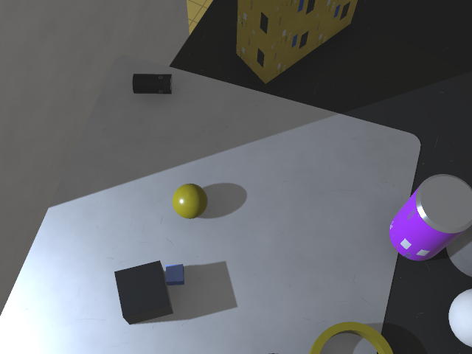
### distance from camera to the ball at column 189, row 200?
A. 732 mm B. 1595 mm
A

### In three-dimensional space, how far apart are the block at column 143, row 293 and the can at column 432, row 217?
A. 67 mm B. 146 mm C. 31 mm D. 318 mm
D

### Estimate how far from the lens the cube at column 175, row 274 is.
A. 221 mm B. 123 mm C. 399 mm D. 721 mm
D

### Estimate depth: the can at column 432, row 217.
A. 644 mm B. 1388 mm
A

